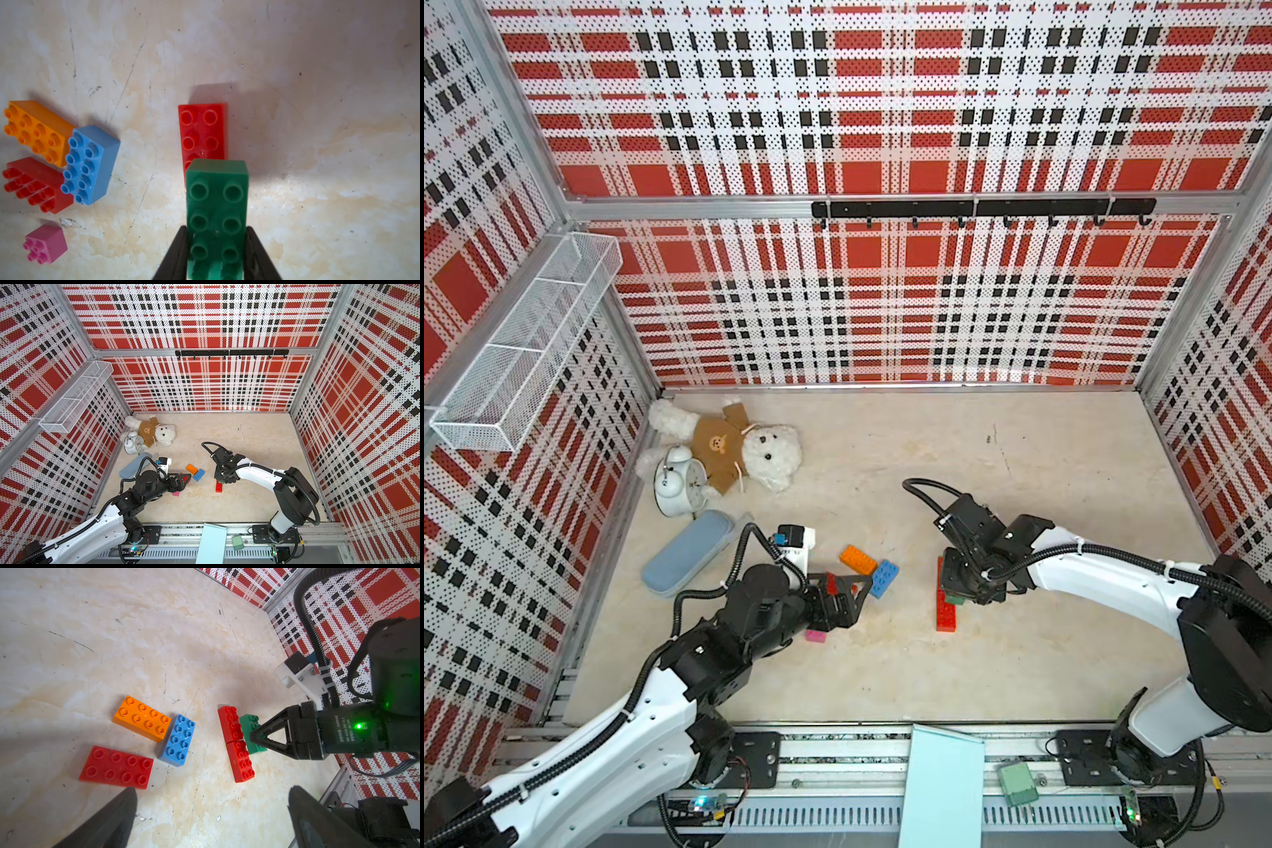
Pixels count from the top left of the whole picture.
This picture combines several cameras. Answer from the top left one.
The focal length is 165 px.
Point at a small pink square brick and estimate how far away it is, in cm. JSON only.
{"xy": [45, 244], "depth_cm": 19.1}
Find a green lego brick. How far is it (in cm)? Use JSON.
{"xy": [218, 215], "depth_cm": 8.4}
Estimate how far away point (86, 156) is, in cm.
13.9
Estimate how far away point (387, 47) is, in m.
0.099
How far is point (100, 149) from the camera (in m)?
0.140
